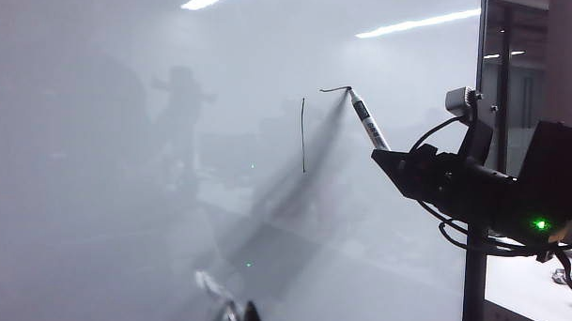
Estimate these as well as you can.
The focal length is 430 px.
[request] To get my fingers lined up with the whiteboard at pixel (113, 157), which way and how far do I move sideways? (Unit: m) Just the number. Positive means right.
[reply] -0.163
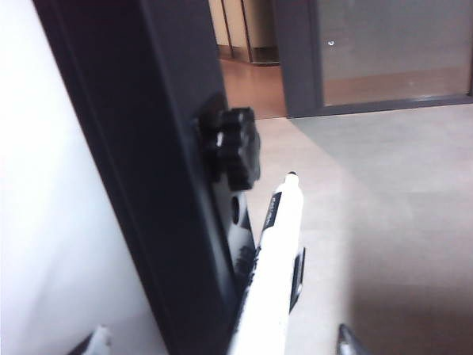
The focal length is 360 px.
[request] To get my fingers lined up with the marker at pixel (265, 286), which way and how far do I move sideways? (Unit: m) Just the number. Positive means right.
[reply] 0.011
